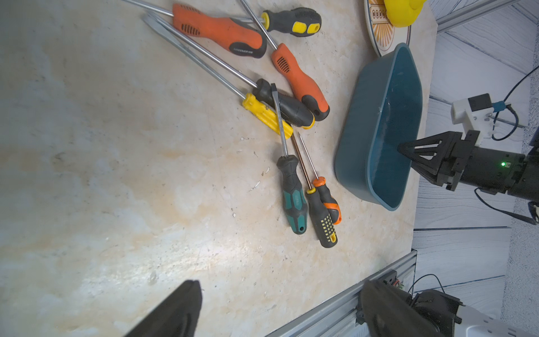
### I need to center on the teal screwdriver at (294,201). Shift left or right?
right

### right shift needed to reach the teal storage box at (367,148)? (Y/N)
Y

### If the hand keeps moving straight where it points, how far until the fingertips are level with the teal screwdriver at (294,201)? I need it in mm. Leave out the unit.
130

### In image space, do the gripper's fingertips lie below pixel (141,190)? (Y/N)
Y

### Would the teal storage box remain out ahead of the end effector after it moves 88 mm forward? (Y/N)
Y

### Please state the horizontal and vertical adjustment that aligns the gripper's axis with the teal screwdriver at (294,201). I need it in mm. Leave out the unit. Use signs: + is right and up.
[24, -41]

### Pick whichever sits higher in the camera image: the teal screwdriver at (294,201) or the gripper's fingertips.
the teal screwdriver at (294,201)

